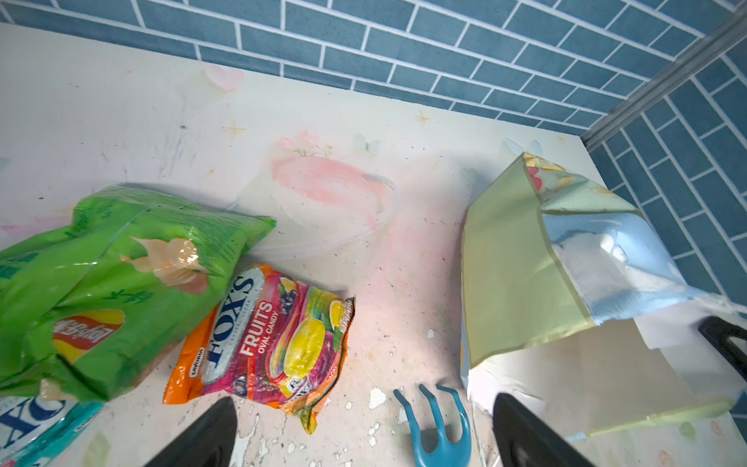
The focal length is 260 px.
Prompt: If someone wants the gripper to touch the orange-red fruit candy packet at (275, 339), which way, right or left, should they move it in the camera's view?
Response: left

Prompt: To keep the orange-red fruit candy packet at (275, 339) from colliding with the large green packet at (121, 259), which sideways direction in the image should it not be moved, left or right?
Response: left

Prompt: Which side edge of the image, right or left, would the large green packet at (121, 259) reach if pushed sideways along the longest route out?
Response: right

